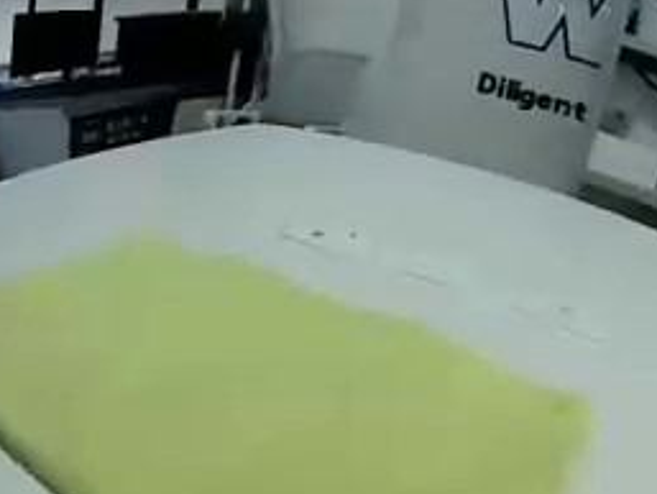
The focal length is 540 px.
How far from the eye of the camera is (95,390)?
0.242 meters

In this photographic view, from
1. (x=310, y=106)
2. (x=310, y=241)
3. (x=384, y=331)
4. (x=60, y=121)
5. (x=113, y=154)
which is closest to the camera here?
(x=384, y=331)

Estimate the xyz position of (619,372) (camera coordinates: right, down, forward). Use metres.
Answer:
(0.204, 0.077, 0.332)

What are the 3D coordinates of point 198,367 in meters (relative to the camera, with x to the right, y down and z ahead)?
(-0.068, 0.060, 0.269)

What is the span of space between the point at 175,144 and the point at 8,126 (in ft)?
5.682

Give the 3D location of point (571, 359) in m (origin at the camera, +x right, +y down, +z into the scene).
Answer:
(0.166, 0.070, 0.337)

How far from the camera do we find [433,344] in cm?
32.1

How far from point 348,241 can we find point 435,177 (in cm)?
38.9

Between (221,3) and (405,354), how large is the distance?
3765 millimetres

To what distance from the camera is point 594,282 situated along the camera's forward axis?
501 millimetres

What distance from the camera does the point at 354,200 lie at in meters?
0.628

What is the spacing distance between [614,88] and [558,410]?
240.5 cm

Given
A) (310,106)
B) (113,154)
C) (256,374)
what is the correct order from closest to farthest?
(256,374) → (113,154) → (310,106)

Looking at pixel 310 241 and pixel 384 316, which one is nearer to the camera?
pixel 384 316

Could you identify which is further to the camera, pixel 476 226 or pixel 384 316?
pixel 476 226

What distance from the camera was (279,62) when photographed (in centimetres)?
242.3

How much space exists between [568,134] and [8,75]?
9.130ft

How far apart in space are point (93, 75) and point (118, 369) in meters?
3.012

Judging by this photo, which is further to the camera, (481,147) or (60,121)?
(481,147)

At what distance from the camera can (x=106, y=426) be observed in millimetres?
219

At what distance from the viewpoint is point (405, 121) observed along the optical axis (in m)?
2.672

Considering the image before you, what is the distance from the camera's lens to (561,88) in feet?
7.649

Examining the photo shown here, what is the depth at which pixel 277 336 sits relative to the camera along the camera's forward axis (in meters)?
0.305
